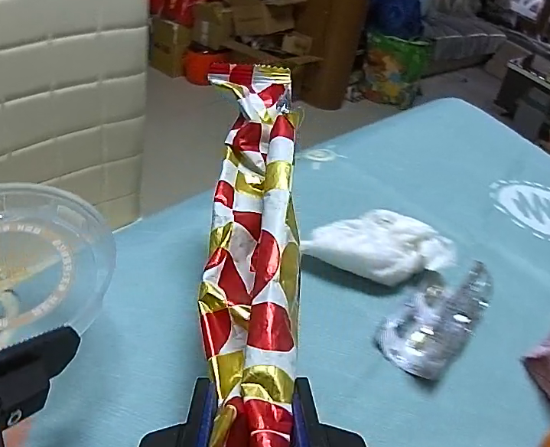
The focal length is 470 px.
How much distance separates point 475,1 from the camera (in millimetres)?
4619

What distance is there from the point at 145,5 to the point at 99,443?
520mm

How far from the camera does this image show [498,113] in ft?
9.681

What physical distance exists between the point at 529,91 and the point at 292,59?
1664mm

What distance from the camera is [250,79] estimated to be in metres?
0.206

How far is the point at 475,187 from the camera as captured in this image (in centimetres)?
37.4

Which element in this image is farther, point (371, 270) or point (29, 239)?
point (371, 270)

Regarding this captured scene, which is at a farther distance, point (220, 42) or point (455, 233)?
point (220, 42)

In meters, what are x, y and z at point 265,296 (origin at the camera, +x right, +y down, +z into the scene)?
(-0.002, 0.018, 0.117)

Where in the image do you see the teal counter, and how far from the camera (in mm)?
(444, 138), 439 mm

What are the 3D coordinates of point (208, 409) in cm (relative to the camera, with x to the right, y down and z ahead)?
(-1.5, 4.1, 9.9)

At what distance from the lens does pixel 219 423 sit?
0.099 meters

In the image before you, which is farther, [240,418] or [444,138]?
[444,138]

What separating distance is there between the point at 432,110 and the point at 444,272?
28.3cm

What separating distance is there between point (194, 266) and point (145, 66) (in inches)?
16.62

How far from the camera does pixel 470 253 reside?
297mm

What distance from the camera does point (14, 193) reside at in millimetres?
174

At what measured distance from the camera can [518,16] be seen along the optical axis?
183.22 inches
